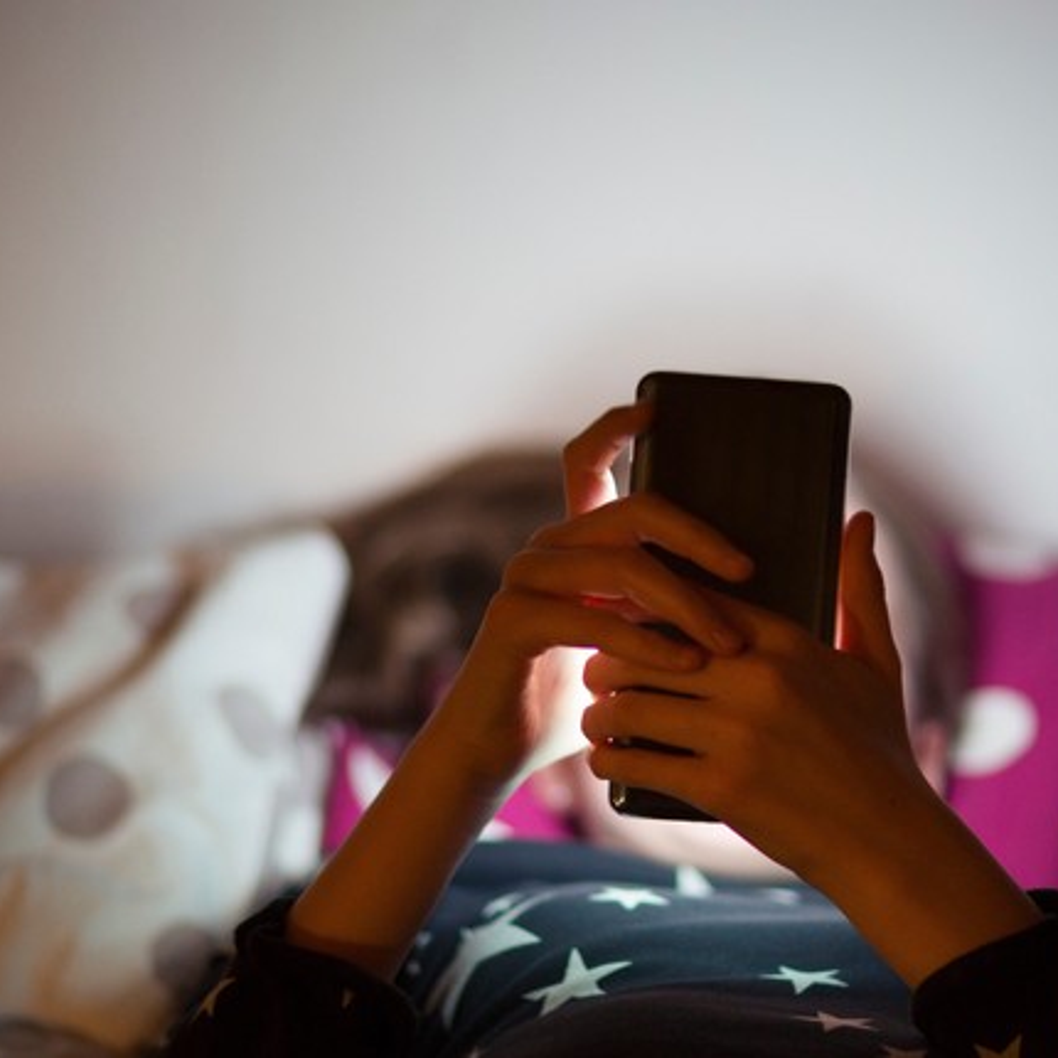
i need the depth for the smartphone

0.895 m

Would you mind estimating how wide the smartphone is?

0.072 m

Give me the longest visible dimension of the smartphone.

0.150 m

